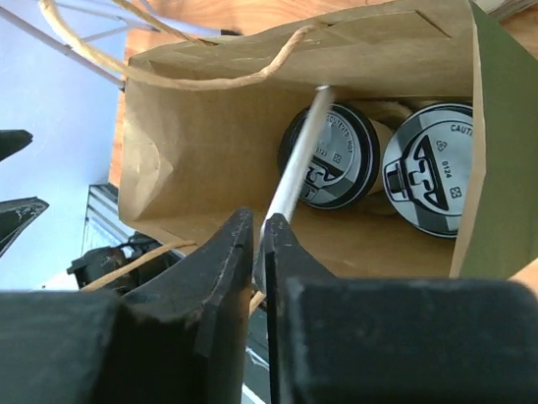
Relative to the gripper, the bag at x=408, y=50 is on the right.
